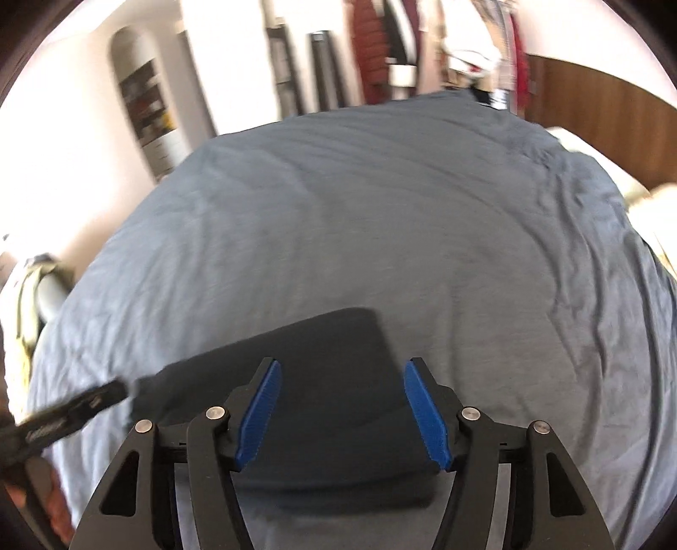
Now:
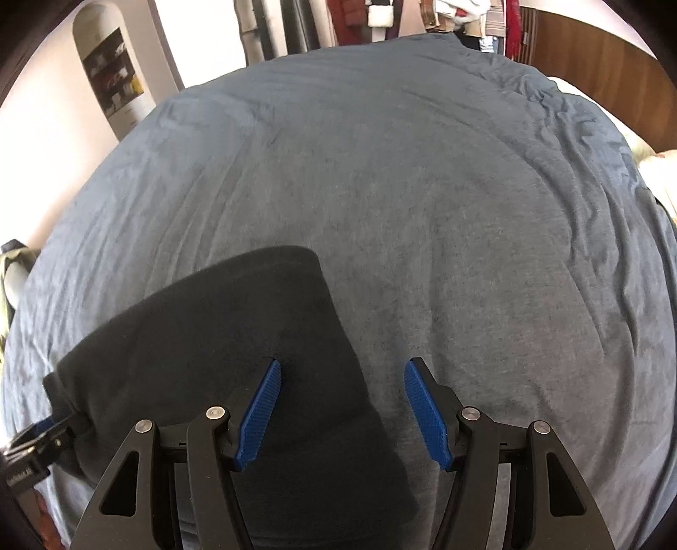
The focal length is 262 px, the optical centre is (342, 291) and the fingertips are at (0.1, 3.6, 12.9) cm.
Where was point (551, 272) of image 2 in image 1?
[535, 320]
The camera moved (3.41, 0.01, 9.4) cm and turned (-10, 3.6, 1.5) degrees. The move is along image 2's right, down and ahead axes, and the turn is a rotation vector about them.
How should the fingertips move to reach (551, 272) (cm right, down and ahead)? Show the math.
In image 1: (535, 320)
Lens distortion: noticeable, but triangulation still works here
Corrected for the turn = (535, 320) rotated by (10, -3.6, -1.5) degrees = (510, 269)
Disparity in x = 510 - 551 = -41 px
Pixels from centre = 510 - 342 = 168 px
Depth = (focal length * move right - pixels from centre * move ahead) / disparity = (262 * 3.41 - 168 * 9.4) / (-41) = (893.42 - 1579.2) / (-41) = -685.78 / (-41) = 16.7 cm
Right of the camera ~ 17.5 cm
Down from the camera ~ -1.6 cm
From the fingertips = (right, down, depth) - fingertips = (17.5, -1.6, 16.7) - (0.1, 3.6, 12.9) = (17.4, -5.2, 3.8) cm
If I closed now, would that point be between the fingertips? no
